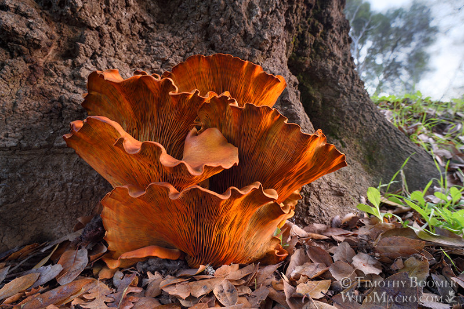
the depth at the dry brown leaf at (398, 247), in m? Leave out the unit.
Answer: 0.284
